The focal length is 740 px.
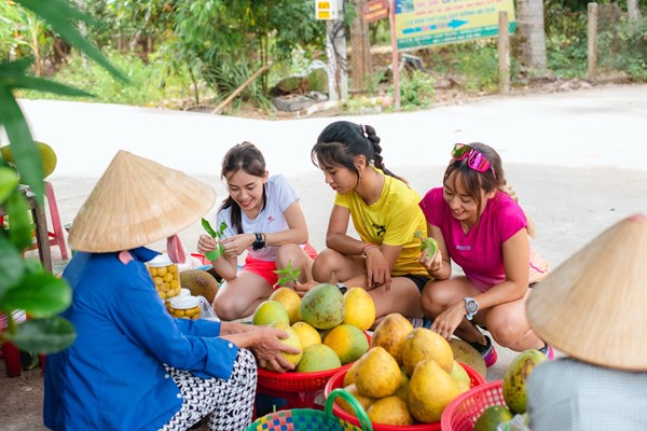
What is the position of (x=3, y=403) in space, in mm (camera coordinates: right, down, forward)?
(-1285, 756, 2975)

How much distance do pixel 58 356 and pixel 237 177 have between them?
1.35 meters

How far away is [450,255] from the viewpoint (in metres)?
3.20

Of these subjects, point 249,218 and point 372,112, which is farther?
point 372,112

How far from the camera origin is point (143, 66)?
53.2 ft

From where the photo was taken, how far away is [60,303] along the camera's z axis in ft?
2.38

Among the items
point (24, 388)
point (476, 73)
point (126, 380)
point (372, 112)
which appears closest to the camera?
point (126, 380)

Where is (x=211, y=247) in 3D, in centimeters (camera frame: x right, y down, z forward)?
(-50, 14, 330)

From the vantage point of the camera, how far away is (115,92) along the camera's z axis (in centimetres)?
1400

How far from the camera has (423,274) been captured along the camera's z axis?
343 cm

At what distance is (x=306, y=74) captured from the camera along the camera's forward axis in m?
12.7

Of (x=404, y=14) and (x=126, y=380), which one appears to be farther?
(x=404, y=14)

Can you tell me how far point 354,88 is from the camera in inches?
493

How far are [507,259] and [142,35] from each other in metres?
15.8

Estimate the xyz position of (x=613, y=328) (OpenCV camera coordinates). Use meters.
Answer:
(0.58, 0.22, 1.48)

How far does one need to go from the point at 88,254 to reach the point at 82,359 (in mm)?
305

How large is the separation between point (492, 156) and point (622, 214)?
8.62ft

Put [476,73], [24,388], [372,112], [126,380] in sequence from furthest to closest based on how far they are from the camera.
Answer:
[476,73] → [372,112] → [24,388] → [126,380]

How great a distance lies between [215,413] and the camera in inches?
94.8

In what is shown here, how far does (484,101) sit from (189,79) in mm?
5383

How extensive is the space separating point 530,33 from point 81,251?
495 inches

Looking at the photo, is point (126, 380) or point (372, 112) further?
point (372, 112)

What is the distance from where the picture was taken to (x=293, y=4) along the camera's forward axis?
1148 cm
